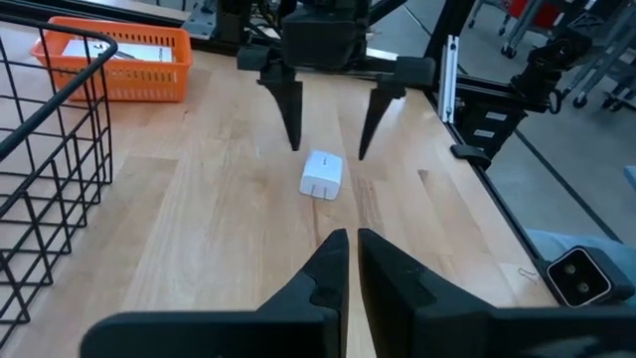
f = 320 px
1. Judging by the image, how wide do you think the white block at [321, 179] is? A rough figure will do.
Somewhere near 0.04m.
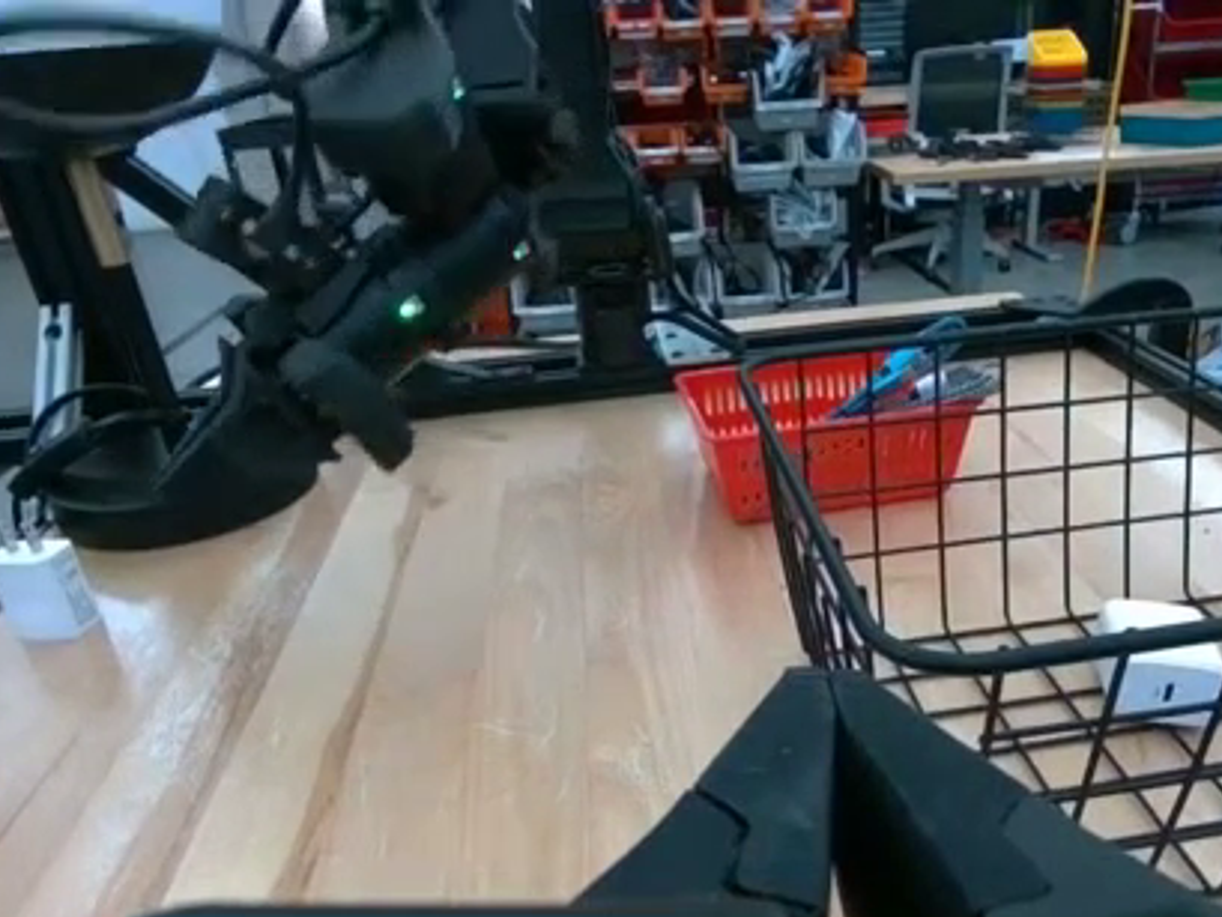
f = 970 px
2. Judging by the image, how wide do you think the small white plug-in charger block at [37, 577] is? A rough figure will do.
Somewhere near 0.04m.
